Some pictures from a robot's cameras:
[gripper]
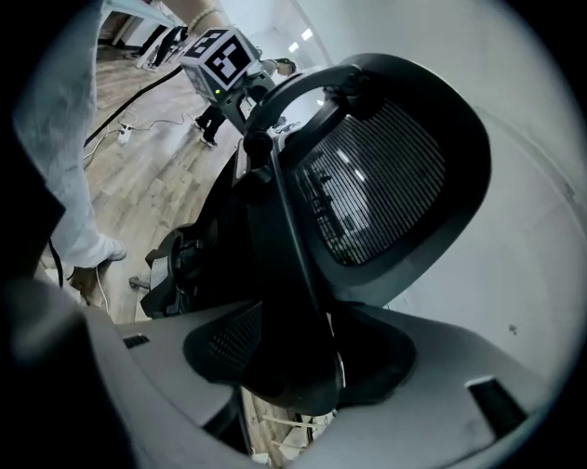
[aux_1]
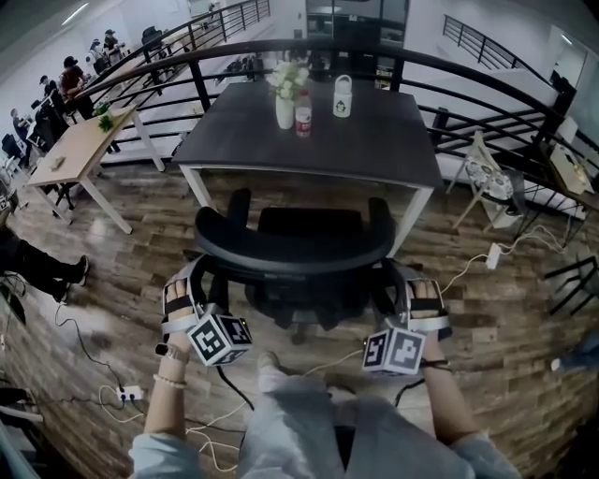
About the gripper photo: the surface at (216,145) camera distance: 174.5cm
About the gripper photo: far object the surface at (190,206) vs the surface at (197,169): The surface at (197,169)
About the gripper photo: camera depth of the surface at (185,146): 120.0cm
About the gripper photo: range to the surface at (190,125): 132.3cm
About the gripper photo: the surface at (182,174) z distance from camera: 109.8cm
